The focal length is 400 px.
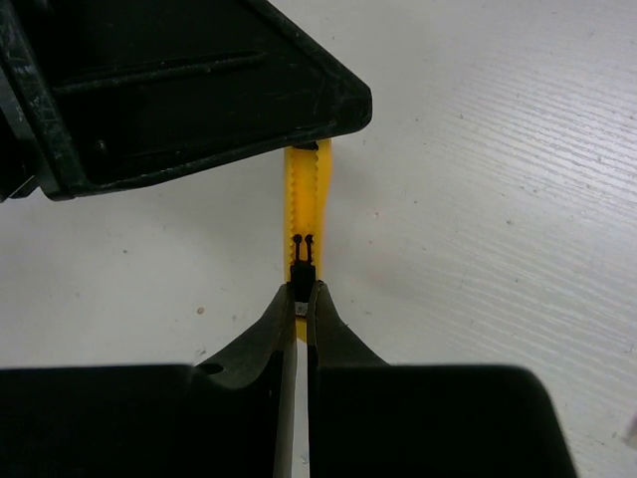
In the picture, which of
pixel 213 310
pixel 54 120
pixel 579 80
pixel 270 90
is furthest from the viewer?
pixel 213 310

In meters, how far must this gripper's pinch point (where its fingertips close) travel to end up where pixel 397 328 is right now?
0.078

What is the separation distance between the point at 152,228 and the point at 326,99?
0.188 metres

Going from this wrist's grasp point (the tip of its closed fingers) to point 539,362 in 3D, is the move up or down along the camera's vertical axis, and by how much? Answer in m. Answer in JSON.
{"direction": "down", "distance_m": 0.038}

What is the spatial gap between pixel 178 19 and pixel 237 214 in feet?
0.492

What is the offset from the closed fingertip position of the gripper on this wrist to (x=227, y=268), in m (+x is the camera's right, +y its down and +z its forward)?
(-0.051, -0.003, 0.090)

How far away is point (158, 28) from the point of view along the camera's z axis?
3.55 inches

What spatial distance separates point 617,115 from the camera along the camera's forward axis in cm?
17.0

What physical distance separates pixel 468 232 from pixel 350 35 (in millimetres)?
120

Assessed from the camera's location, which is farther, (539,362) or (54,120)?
(539,362)

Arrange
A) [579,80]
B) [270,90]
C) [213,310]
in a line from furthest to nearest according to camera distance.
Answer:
[213,310] > [579,80] > [270,90]

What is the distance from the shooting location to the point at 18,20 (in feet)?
0.240

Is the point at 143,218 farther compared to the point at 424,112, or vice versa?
the point at 143,218

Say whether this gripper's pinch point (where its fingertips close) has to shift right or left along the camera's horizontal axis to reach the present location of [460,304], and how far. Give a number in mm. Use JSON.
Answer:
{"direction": "right", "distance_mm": 75}

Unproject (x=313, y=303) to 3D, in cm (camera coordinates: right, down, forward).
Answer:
(-0.2, 1.9, 12.1)

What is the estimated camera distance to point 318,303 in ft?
0.396

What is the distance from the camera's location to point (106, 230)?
10.62 inches

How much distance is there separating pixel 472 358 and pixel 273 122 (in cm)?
15.5

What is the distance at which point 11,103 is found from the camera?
0.257 feet

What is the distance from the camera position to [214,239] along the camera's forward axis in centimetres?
24.1

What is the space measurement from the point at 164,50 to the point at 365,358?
84 mm

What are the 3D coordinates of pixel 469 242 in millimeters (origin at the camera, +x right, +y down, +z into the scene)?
(73, 0, 193)

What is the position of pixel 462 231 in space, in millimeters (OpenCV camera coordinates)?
(70, -5, 194)

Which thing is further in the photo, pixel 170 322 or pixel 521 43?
pixel 170 322

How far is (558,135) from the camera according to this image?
0.178 meters

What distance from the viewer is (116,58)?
0.090m

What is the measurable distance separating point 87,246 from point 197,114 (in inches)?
8.81
